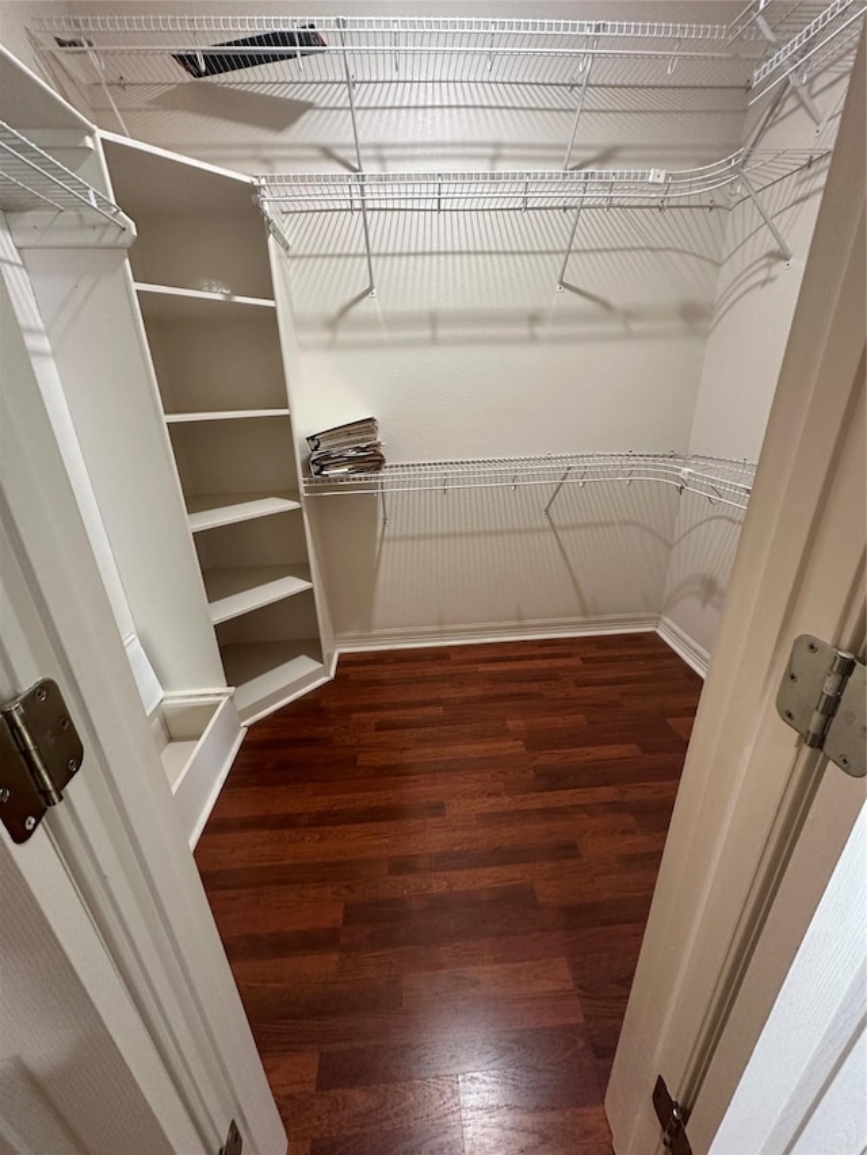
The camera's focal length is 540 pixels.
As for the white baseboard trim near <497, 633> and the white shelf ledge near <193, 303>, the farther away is the white baseboard trim.
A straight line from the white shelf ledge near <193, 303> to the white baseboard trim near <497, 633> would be 1.8 meters long.
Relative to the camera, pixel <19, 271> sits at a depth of 1.4 meters.
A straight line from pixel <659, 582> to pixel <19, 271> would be 2.6 meters long.
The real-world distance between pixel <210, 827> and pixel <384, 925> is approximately 0.6 meters.
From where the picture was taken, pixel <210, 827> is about 1.7 meters away.
